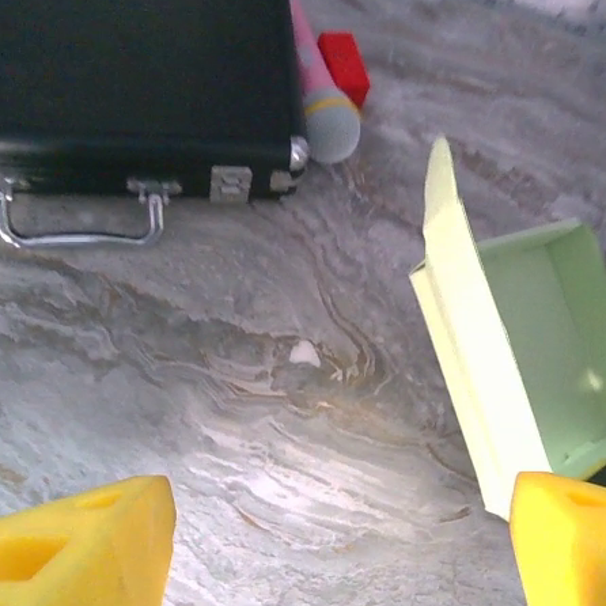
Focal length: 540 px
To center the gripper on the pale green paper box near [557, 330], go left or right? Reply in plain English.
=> The side of the gripper that the pale green paper box near [557, 330] is on is the right.
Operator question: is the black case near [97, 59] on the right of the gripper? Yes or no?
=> no
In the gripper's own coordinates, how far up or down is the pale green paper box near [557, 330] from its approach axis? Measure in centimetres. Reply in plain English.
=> The TCP, moving up or down in the end effector's frame to center on the pale green paper box near [557, 330], needs to go 9.4 cm down.
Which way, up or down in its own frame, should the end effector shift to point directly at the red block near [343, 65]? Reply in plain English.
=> For pointing at the red block near [343, 65], the required vertical shift in the gripper frame is up.
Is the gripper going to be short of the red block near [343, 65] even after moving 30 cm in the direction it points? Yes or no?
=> yes
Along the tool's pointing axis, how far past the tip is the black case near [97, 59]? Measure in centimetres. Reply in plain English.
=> Ignoring sideways offset, the black case near [97, 59] is ahead of the fingertips along the gripper's axis by 30.8 cm.
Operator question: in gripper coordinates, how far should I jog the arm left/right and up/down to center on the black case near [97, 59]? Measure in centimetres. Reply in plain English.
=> In the end effector's frame, pointing the fingers straight at the black case near [97, 59] calls for a shift of 15.8 cm left and 6.7 cm up.
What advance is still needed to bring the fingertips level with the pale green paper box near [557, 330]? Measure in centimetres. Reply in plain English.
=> The fingertips would draw even with the pale green paper box near [557, 330] after a forward move of 23.8 cm.
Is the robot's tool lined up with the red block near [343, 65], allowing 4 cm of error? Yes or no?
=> no
